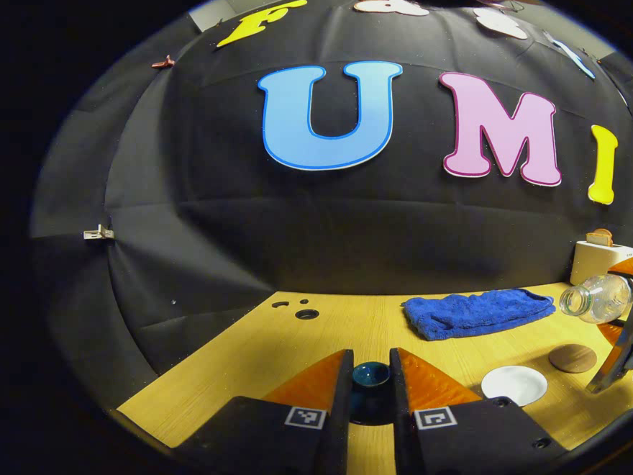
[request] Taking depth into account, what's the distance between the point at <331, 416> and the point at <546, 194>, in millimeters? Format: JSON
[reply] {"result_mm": 663}
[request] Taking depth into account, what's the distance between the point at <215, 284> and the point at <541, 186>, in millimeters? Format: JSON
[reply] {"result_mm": 928}
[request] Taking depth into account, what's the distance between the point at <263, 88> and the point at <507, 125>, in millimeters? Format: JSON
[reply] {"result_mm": 587}
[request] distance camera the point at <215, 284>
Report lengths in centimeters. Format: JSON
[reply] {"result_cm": 61.0}
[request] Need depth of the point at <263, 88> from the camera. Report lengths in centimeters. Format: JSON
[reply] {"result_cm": 43.6}
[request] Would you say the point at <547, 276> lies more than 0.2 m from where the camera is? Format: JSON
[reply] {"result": true}
